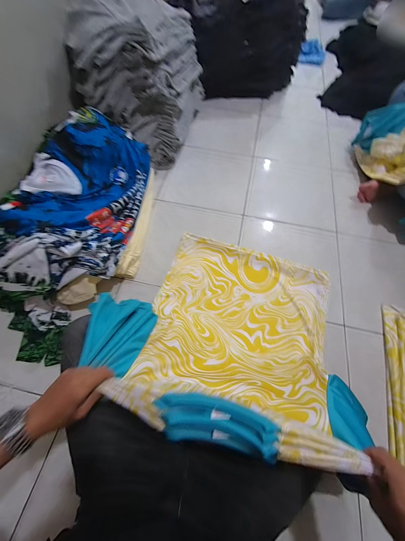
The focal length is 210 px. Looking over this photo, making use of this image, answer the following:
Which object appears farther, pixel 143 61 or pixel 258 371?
pixel 143 61

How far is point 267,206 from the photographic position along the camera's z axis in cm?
93.2

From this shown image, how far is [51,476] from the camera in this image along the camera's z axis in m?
0.515

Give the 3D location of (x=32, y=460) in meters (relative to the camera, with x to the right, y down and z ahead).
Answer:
(-0.420, 0.469, 0.513)

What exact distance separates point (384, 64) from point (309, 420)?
7.002 feet

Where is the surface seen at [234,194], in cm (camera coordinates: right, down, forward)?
(15.0, -35.1, 95.6)

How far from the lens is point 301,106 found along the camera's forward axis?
1255 mm

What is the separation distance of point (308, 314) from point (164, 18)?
1120 millimetres

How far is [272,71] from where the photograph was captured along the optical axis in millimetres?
1118

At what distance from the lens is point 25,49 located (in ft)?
1.770

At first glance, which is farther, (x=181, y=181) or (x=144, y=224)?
(x=181, y=181)

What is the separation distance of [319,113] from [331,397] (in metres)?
1.482

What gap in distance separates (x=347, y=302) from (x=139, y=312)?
2.403ft

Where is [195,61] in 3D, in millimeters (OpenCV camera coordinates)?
(-32, -944, 941)

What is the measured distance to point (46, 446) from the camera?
1.744 ft

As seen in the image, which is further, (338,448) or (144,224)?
(144,224)

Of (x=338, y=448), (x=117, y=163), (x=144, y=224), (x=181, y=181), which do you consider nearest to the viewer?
(x=338, y=448)

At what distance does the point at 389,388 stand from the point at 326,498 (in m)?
0.338

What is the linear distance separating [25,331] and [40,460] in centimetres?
34.0

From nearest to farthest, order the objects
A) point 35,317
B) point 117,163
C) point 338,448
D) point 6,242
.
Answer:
1. point 338,448
2. point 6,242
3. point 35,317
4. point 117,163

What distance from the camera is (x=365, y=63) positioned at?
1.383 meters

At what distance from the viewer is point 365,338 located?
70.6 cm

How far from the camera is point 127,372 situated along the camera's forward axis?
443mm
